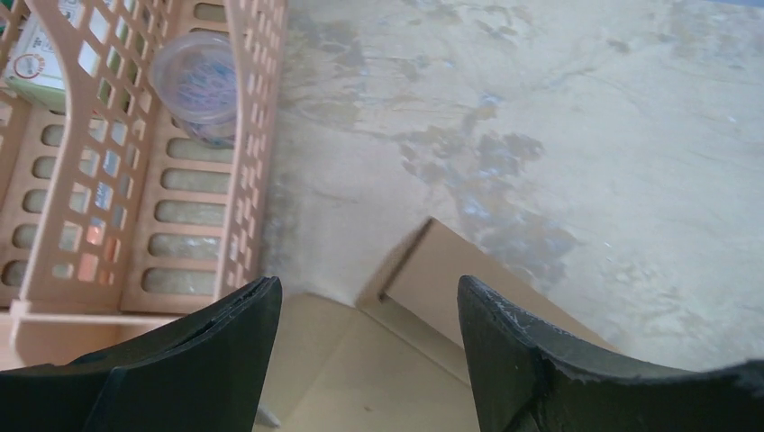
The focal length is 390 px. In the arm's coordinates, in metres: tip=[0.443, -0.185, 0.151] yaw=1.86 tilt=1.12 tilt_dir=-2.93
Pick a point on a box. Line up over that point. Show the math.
Box: pixel (367, 369)
Spot straight below the gripper: (345, 307)
Offset right in the image ≈ 0.017 m
Offset up in the image ≈ -0.042 m
Image right, in the arm's axes = (cos(yaw), sin(yaw)) = (cos(1.86), sin(1.86)) = (-0.285, 0.958)
Image up, in the arm's axes = (-sin(yaw), cos(yaw)) = (-0.958, -0.285)
Move = offset right * image right + offset up * image up = 0.017 * (-0.285, 0.958) + (-0.042) * (-0.958, -0.285) = (0.035, 0.028) m
New position = tip + move = (0.443, -0.185) + (0.035, 0.028) = (0.478, -0.157) m
Length of the move = sqrt(0.035^2 + 0.028^2) = 0.045 m
Lined up to begin with (within 0.02 m)? 0.045 >= 0.02, so no
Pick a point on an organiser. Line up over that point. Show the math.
Organiser: pixel (83, 224)
Spot straight below the gripper: (345, 307)
Offset right in the image ≈ -0.144 m
Offset up in the image ≈ 0.036 m
Image right, in the arm's axes = (cos(yaw), sin(yaw)) = (cos(1.86), sin(1.86)) = (-0.285, 0.958)
Image up, in the arm's axes = (-sin(yaw), cos(yaw)) = (-0.958, -0.285)
Move = offset right * image right + offset up * image up = -0.144 * (-0.285, 0.958) + 0.036 * (-0.958, -0.285) = (0.007, -0.148) m
New position = tip + move = (0.443, -0.185) + (0.007, -0.148) = (0.450, -0.333) m
Length of the move = sqrt(0.007^2 + (-0.148)^2) = 0.148 m
Lined up to begin with (within 0.02 m)? 0.148 >= 0.02, so no
